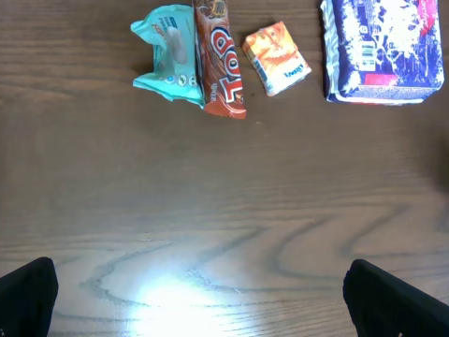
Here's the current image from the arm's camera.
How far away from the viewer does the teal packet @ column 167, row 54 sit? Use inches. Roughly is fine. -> 13
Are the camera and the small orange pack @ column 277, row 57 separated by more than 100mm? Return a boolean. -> true
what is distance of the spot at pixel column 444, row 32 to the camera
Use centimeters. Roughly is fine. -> 44
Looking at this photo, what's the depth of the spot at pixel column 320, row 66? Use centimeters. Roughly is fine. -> 40
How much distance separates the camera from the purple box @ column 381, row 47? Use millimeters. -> 349
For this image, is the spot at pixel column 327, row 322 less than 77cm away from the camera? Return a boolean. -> true
